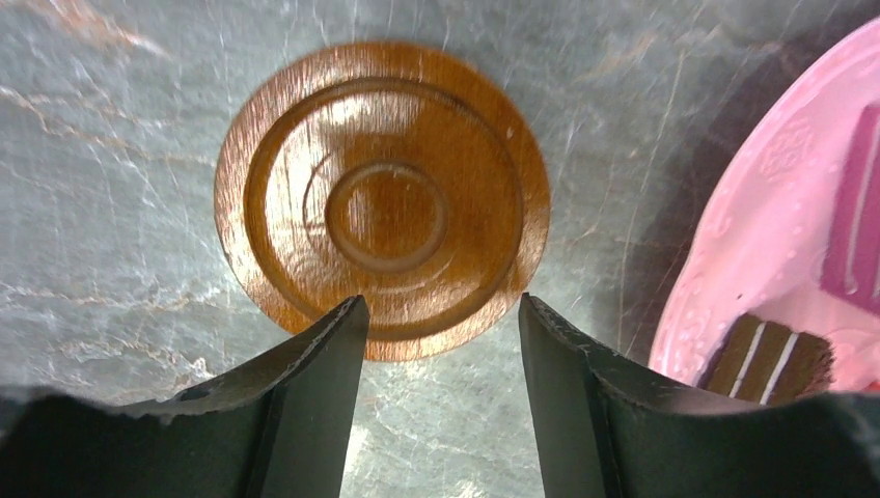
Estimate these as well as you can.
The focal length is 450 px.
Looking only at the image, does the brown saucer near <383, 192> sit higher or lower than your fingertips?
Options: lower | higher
higher
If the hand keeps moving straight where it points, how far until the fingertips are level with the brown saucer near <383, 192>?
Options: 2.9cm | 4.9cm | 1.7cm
2.9cm
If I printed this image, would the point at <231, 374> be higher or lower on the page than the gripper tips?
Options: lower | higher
lower
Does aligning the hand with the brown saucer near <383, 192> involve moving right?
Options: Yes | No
No
